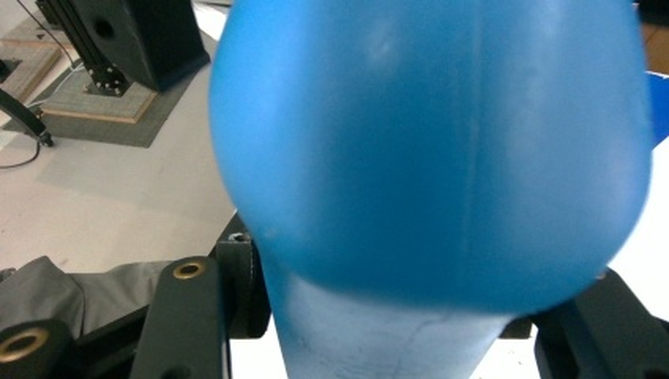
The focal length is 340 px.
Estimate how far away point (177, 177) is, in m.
1.212
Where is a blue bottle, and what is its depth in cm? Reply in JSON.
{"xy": [429, 149], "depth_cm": 4.5}
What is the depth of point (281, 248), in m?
0.052
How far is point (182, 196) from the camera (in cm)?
116.3
